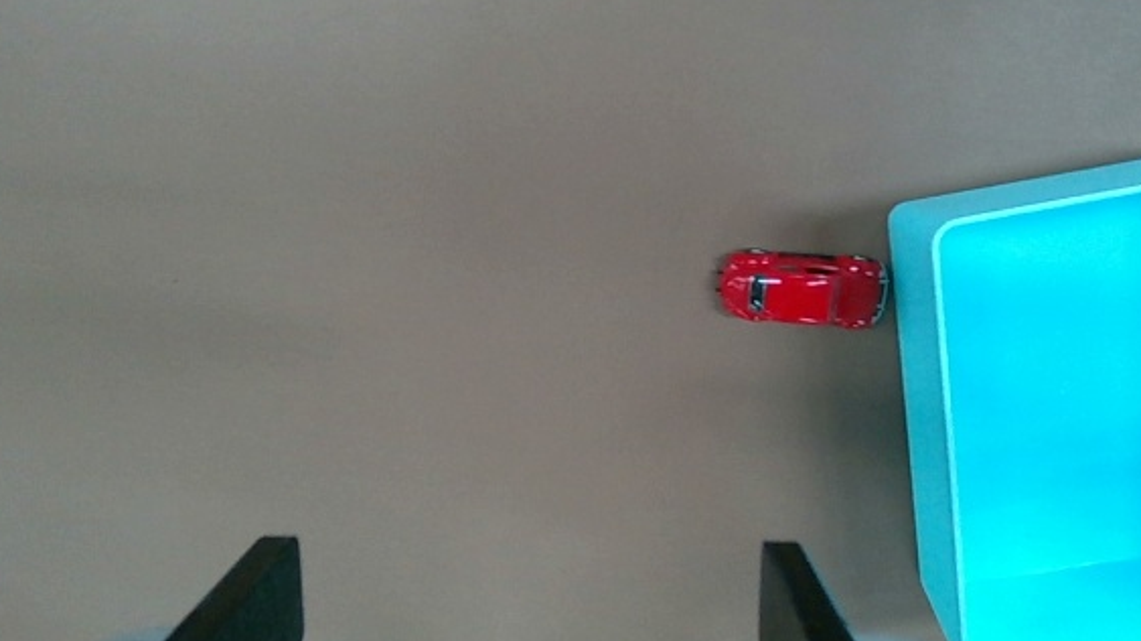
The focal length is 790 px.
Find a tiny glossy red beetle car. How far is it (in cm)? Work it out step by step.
Pixel: (791, 289)
Endpoints: (718, 283), (886, 294)
Size in the image = √((886 - 718)² + (294 - 283)²) = 168 px
Actual size ≈ 11.0 cm
Depth = focal length · actual size / size in the image = 790 · 11.0 / 168 = 51.7 cm
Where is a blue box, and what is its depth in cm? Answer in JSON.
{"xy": [1065, 301], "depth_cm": 53.2}
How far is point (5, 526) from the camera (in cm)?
59.3
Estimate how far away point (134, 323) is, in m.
0.548
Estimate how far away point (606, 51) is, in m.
0.495
